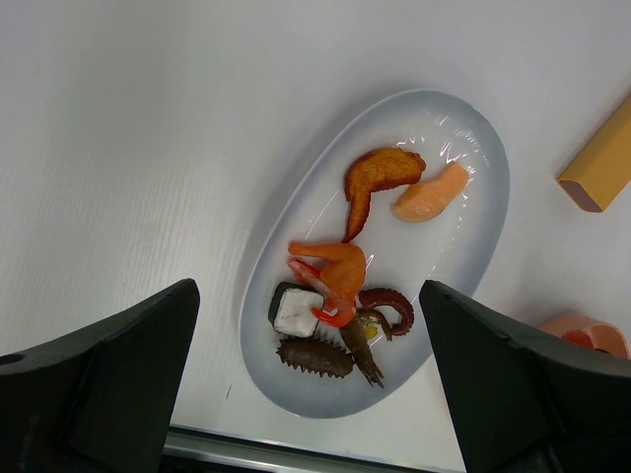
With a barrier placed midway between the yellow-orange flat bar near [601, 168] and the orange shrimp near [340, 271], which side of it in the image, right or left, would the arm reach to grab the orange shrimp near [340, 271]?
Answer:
Left
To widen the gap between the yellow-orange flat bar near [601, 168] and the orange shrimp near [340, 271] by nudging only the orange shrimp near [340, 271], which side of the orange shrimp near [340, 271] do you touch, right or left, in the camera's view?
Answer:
Right
